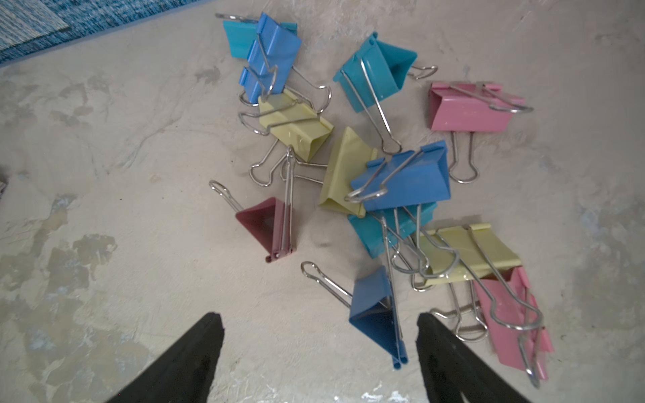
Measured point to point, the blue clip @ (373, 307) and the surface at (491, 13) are 23.9cm apart.
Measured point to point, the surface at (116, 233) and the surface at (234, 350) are 13.5cm apart.
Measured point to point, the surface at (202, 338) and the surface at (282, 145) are 14.0cm apart.
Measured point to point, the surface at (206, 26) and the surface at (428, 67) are 20.5cm apart.
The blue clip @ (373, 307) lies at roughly 11.8cm from the camera.
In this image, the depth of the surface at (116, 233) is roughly 19.0cm.
